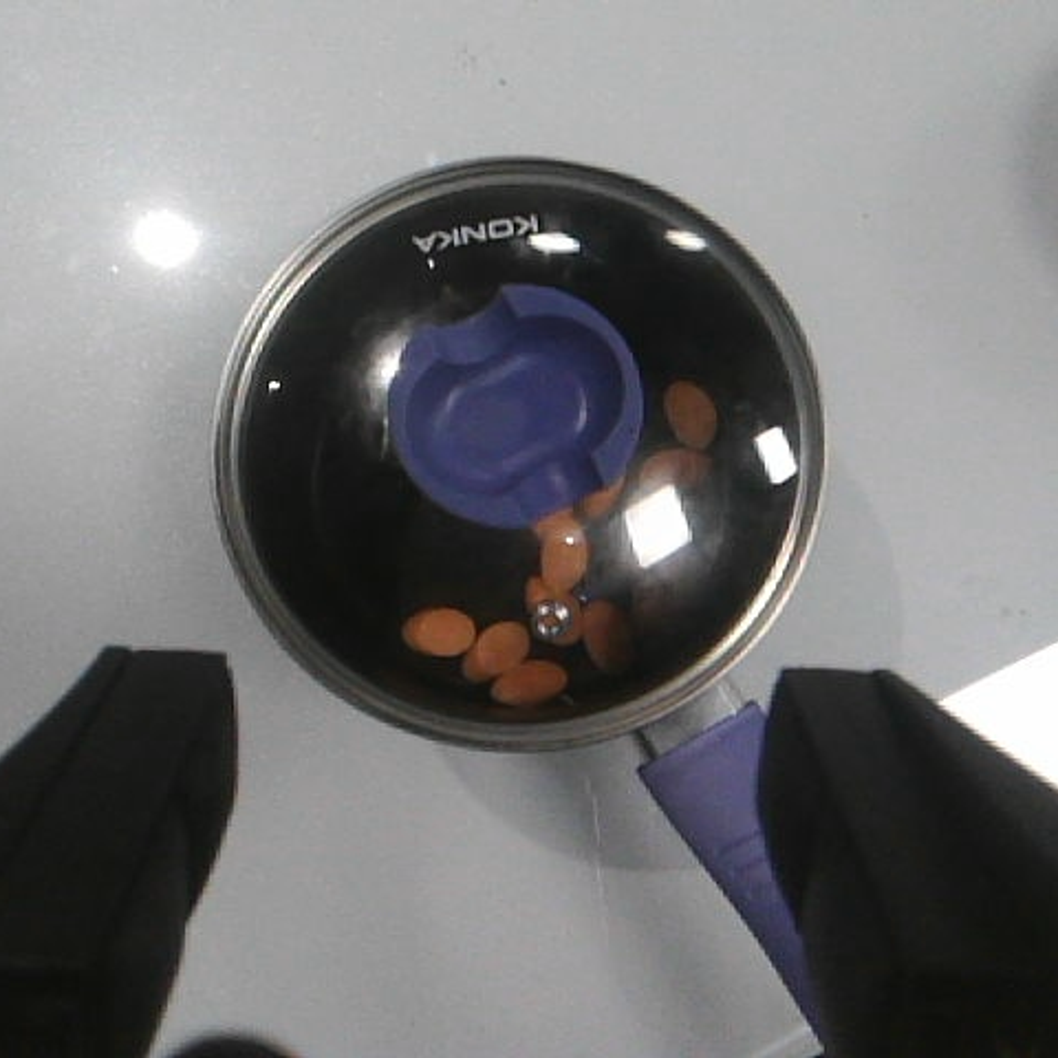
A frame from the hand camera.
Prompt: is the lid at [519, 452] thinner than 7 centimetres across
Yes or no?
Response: no

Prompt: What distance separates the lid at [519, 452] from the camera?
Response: 10.2 inches or so.

